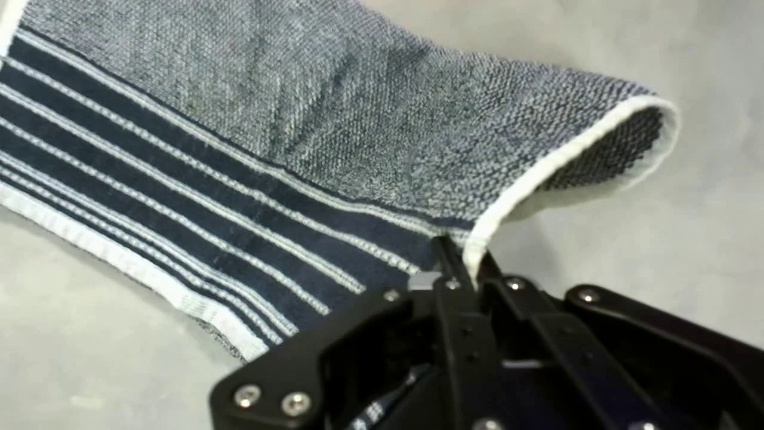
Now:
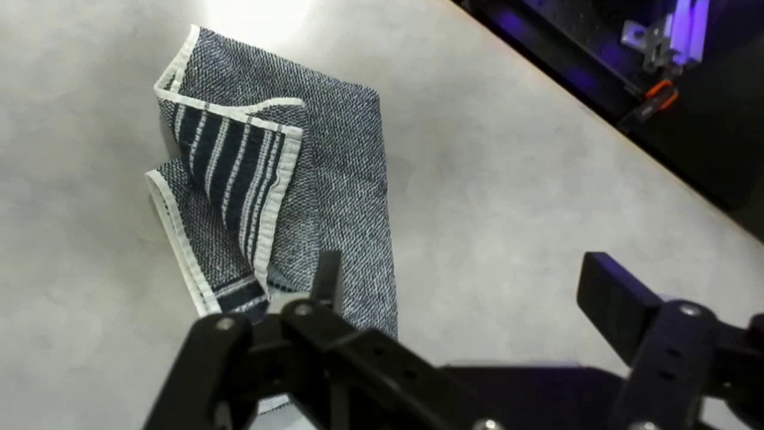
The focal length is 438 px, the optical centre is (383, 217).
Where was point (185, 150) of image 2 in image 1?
out of view
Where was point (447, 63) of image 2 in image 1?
out of view
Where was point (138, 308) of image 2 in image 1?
out of view
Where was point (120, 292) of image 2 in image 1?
out of view
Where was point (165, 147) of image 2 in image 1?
out of view
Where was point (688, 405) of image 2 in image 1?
on the gripper
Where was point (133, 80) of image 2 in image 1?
out of view
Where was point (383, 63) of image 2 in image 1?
out of view
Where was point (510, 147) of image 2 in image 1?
out of view
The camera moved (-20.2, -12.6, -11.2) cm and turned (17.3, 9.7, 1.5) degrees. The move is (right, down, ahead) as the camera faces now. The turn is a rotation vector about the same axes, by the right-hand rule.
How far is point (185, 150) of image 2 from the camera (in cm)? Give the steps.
In image 1: out of view, so can't triangulate
Depth ≈ 36.2 cm
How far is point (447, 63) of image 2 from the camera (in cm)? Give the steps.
In image 1: out of view, so can't triangulate
Depth ≈ 48.3 cm
